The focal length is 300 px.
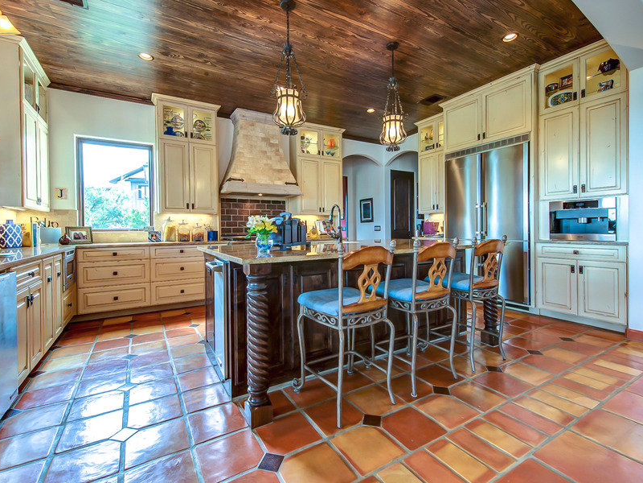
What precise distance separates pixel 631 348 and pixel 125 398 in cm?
412

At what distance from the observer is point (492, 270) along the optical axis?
8.11ft

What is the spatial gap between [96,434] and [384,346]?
2.03m

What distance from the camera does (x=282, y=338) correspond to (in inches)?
80.2

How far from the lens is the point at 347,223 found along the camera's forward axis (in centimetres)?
752

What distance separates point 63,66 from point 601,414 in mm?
5745

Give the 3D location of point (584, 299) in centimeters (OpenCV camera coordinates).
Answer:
(285, 62, 332)

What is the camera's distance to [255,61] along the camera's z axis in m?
3.38

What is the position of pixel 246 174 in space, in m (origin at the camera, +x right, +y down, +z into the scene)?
(-1.20, -1.06, 4.64)

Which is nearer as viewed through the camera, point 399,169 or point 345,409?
point 345,409

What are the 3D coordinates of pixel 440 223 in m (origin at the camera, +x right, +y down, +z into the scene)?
(2.08, -0.32, 5.30)

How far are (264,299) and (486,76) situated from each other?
4.14 meters

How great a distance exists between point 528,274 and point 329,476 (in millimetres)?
3561

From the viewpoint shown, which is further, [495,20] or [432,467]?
[495,20]

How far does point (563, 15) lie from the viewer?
2793 mm

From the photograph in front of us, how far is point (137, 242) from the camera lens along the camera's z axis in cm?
397

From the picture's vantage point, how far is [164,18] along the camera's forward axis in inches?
103

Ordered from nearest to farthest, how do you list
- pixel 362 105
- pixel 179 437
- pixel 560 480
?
pixel 560 480 → pixel 179 437 → pixel 362 105

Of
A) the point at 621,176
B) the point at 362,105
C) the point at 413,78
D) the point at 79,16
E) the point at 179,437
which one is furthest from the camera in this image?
the point at 362,105

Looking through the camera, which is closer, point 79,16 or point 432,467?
point 432,467

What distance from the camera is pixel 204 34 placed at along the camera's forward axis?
9.37 feet

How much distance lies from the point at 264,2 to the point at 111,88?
9.18 ft

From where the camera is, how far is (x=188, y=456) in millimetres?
1411
